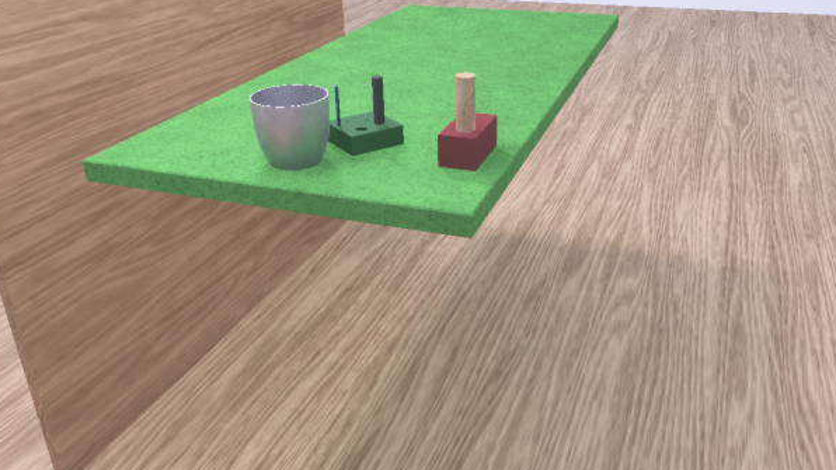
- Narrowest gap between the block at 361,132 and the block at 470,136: 7.1 centimeters
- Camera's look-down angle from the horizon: 27°
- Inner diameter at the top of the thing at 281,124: 9.3 centimeters
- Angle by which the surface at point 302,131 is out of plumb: 5°
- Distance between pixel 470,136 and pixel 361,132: 15.3 centimeters
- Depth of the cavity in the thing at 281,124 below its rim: 8.2 centimeters
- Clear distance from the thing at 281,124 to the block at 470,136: 13.6 centimeters
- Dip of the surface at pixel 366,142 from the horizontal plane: 89°
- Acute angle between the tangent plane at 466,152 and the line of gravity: 0°
